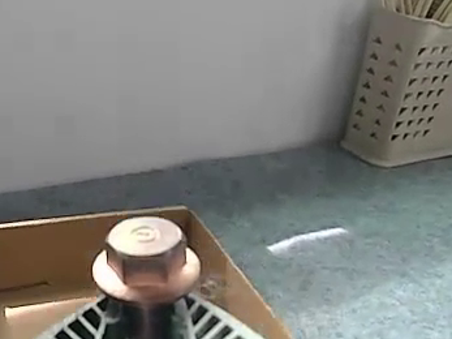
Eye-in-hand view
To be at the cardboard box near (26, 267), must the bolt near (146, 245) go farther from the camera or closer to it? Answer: farther
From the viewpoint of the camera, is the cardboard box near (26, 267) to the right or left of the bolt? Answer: left
